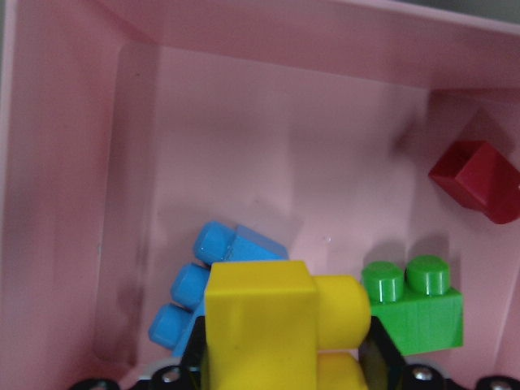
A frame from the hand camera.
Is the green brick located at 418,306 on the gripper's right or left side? right
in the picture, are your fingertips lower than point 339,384 no
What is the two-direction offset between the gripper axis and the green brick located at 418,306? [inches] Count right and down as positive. [3.4, 0.9]
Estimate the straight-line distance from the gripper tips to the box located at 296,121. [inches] 5.6
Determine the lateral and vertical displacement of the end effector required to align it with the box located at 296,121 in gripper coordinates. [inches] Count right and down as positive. [0.4, -3.8]
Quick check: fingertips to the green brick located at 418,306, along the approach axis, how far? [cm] 7.8
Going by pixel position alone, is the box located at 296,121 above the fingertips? yes
